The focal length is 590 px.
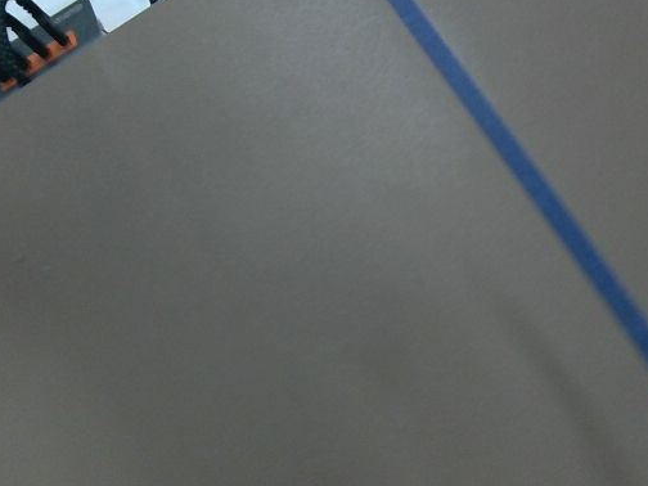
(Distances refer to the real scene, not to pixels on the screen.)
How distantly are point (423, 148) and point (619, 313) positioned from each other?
107 millimetres

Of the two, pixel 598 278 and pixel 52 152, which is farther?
pixel 52 152

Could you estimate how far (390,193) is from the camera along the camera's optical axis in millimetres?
264

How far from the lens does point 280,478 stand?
25.0cm

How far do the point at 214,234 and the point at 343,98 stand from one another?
0.087 m

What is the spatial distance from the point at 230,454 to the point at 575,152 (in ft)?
0.642

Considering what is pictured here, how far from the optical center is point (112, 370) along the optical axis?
0.272 m

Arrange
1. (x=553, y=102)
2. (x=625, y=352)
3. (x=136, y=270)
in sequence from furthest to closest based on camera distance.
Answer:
1. (x=136, y=270)
2. (x=553, y=102)
3. (x=625, y=352)

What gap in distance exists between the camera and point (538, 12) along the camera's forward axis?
0.874 ft

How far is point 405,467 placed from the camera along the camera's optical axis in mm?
242

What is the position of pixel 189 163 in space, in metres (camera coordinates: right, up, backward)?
(-0.063, 0.038, -0.284)

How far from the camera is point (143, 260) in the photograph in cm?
27.9

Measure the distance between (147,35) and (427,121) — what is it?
14.9 centimetres

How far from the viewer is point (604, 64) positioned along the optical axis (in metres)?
0.256

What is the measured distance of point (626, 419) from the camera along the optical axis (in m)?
0.229

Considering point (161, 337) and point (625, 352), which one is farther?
point (161, 337)

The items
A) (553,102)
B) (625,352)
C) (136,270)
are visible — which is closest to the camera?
(625,352)

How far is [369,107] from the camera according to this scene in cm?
27.3

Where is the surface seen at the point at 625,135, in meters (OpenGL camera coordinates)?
(0.131, 0.046, -0.249)

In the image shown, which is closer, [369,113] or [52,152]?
[369,113]

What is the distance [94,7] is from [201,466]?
0.304 m

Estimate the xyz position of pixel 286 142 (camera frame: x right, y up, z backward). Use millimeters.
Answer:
(-18, 47, -277)

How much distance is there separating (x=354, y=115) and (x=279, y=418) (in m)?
0.138
